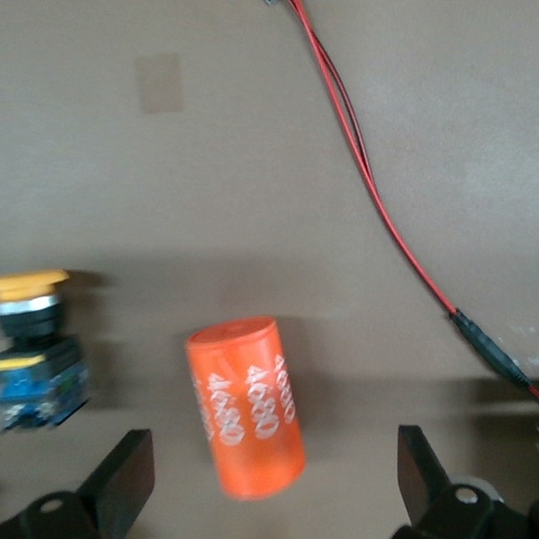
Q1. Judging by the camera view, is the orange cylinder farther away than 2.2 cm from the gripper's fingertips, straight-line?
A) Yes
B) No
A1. A

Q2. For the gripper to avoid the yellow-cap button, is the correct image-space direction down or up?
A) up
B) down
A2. B

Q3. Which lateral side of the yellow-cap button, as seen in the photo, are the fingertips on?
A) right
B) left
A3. A

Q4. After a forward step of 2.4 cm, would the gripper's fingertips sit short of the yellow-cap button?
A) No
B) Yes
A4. B

